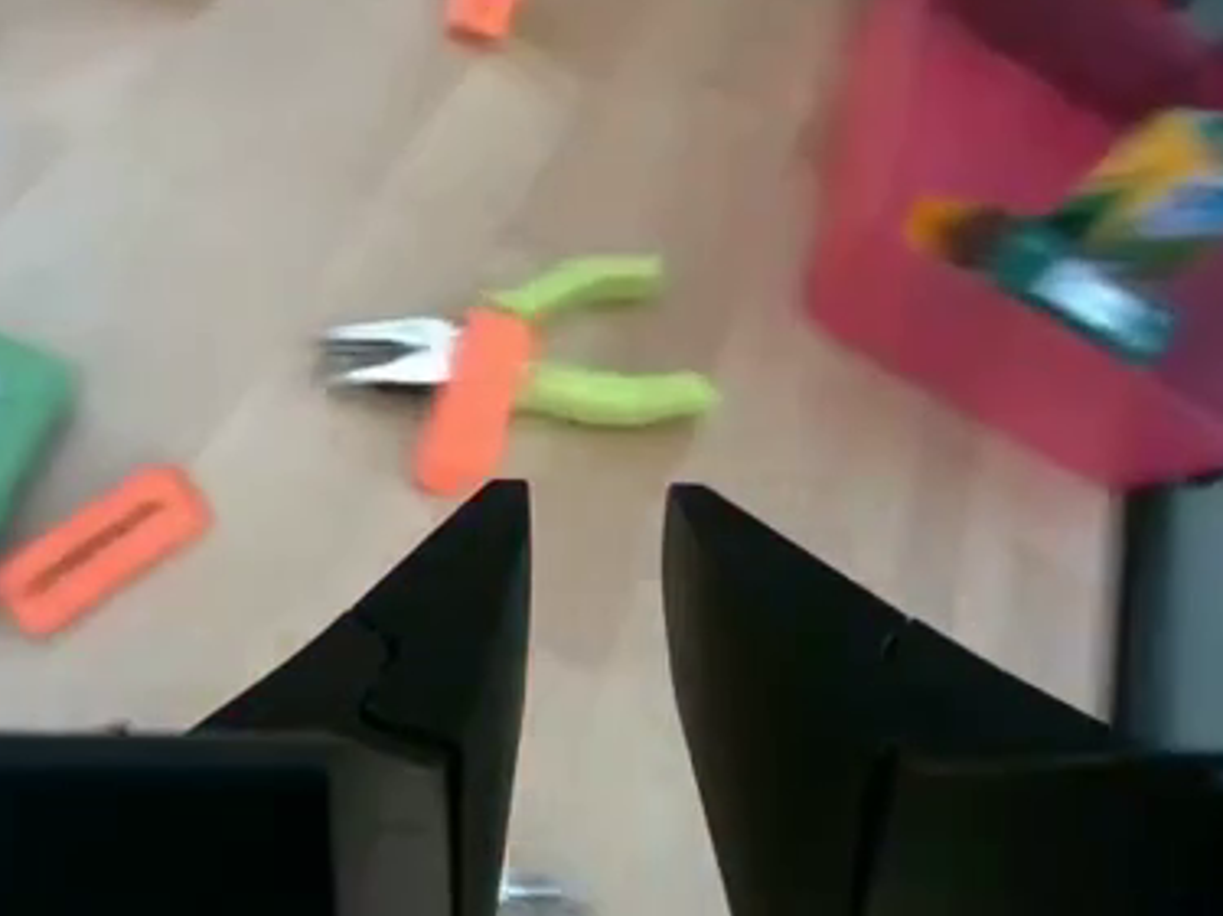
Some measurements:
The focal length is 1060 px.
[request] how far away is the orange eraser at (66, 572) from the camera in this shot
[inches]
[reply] 11.2
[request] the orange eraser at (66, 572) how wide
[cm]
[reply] 2.3
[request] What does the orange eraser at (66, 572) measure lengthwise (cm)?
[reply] 5.7
